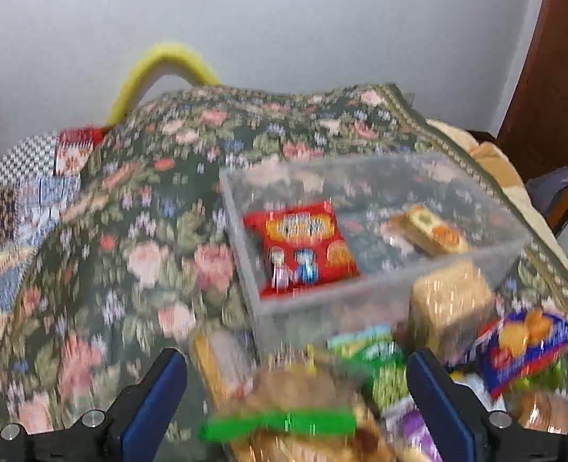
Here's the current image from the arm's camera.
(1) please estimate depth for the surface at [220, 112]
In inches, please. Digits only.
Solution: 19.2
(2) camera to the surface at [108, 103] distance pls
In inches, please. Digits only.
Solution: 47.0
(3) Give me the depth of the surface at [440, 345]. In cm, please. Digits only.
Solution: 19.0
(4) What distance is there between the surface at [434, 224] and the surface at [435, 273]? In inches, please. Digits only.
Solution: 5.4
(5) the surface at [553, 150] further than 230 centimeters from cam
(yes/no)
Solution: no
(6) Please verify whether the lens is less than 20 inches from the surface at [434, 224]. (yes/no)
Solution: yes
